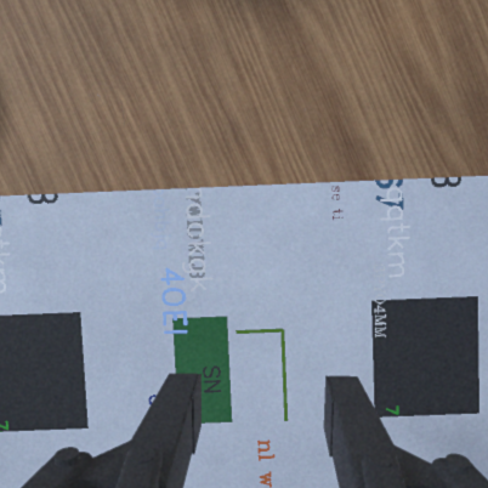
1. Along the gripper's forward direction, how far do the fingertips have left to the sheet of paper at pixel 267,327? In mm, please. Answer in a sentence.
The sheet of paper is 90 millimeters ahead.
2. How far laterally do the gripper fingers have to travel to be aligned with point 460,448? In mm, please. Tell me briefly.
Close to 92 millimeters to the right.
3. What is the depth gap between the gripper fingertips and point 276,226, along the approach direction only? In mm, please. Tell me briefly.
Around 95 millimeters forward.
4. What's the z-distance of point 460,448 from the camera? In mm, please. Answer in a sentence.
Point 460,448 sits about 239 millimeters away.
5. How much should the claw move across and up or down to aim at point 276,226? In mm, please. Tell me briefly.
About 5 millimeters to the right and 36 millimeters up.
